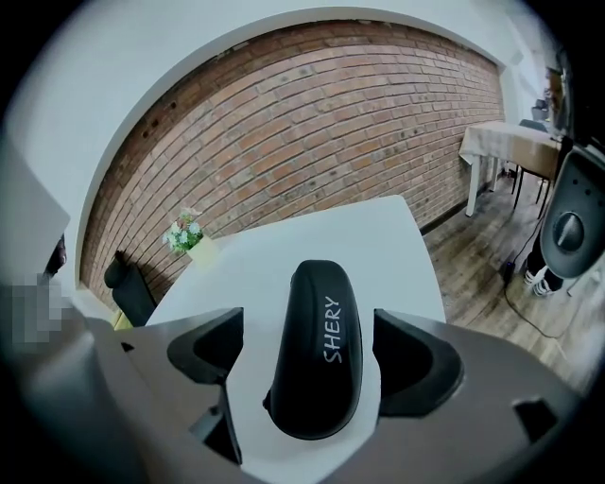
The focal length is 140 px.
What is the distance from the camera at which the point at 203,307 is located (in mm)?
287

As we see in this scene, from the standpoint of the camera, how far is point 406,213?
221 mm

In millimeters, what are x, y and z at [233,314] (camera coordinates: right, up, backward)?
(-38, -40, -70)

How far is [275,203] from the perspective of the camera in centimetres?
66.3

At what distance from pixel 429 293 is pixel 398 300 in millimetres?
37

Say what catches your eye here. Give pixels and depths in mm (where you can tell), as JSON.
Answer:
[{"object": "white table", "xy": [312, 241], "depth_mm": 289}, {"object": "black hard case", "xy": [317, 351]}]

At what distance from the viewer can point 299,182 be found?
629 millimetres

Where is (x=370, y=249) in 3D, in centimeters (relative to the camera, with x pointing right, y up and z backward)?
(10.5, -1.1, -21.0)

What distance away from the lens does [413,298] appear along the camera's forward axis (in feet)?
0.428

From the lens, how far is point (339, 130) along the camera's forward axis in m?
0.528

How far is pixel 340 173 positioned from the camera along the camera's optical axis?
0.632 meters

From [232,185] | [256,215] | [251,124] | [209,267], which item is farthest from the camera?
[256,215]

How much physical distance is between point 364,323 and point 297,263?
15.5 cm

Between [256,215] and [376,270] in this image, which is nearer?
[376,270]

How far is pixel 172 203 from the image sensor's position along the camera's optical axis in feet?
1.835

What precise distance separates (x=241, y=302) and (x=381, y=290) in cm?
23.8

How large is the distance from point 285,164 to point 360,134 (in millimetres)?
376

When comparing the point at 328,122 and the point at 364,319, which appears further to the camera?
the point at 328,122
